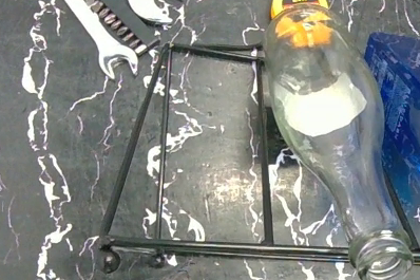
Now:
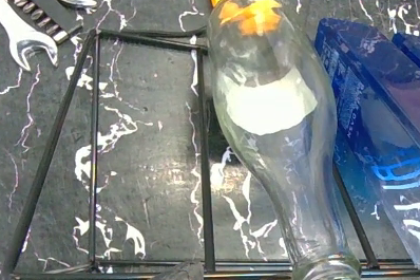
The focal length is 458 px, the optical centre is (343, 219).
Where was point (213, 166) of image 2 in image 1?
[269, 166]
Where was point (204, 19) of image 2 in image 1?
[263, 34]
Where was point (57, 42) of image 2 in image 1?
[138, 54]
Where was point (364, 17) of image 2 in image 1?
[411, 32]
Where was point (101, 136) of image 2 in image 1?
[171, 137]
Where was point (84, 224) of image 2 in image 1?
[153, 215]
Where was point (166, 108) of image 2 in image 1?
[228, 113]
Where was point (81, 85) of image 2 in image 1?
[156, 91]
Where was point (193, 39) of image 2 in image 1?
[254, 52]
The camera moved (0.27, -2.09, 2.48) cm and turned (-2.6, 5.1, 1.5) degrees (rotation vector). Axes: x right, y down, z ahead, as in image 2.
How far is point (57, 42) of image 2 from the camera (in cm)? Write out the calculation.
Same point in image 1: (138, 54)
Lens distortion: small
With the camera's turn undone = (138, 54) rotated by (2.6, -5.1, -1.5) degrees = (78, 28)
Parallax in x = 78 − 57 = 21 px
Pixels from centre = 78 − 343 = -265 px
Depth = (focal length × move right − pixels from centre × move ahead) / parallax = (458 × 0.27 − (-265) × 2.48) / 21 = (123.66 − (-657.2)) / 21 = 780.86 / 21 = 37.2 cm
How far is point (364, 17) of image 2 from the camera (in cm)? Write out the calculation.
Same point in image 1: (411, 32)
Lens distortion: small
With the camera's turn undone = (411, 32) rotated by (2.6, -5.1, -1.5) degrees = (365, 8)
Parallax in y = 8 − 17 = -9 px, too small to triangulate
Depth by eye ≈ 47.8 cm
